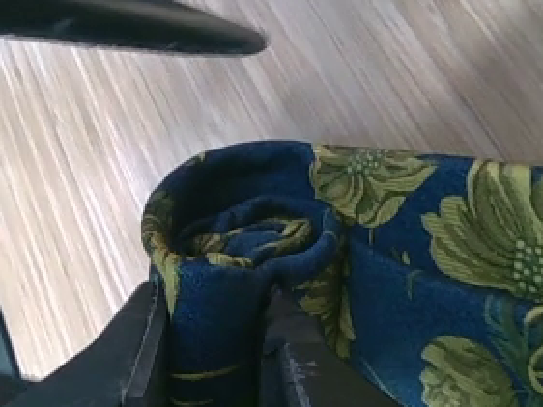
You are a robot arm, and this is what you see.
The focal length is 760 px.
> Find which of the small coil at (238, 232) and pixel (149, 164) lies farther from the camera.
Pixel (149, 164)
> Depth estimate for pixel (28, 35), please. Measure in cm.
Roughly 12.2 centimetres
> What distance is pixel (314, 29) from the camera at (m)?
Roughly 0.175 metres
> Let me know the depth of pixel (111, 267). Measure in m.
Roughly 0.272 metres
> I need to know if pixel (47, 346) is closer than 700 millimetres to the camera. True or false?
True
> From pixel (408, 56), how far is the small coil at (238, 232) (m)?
Roughly 0.049 metres
